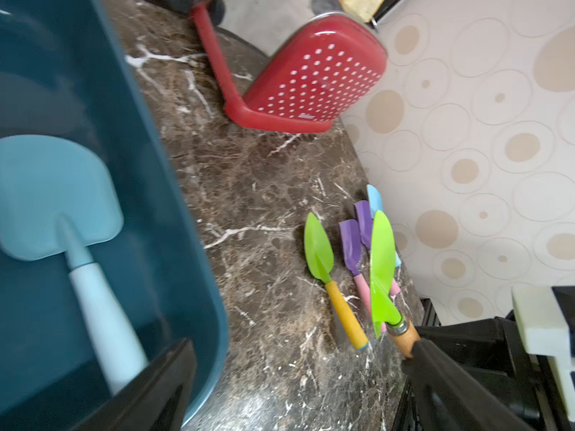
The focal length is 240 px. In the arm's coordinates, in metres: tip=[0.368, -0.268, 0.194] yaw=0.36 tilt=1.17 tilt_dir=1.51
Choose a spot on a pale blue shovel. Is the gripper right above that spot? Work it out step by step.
Pale blue shovel: at (49, 194)
Going straight down, the gripper lands at: (154, 359)
Gap right in the image ≈ -0.107 m
Gap up in the image ≈ 0.100 m
Image right, in the arm's axes = (cos(yaw), sin(yaw)) = (cos(0.36), sin(0.36)) = (0.936, 0.352)
Image up, in the arm's axes = (-sin(yaw), cos(yaw)) = (-0.352, 0.936)
Move = gap right × image right + gap up × image up = -0.107 × (0.936, 0.352) + 0.100 × (-0.352, 0.936) = (-0.135, 0.056) m
New position = tip + move = (0.368, -0.268) + (-0.135, 0.056) = (0.233, -0.212) m
Distance to move = √((-0.135)² + 0.056²) = 0.146 m
Lined up (within 0.02 m)? 0.146 ≥ 0.02, so no
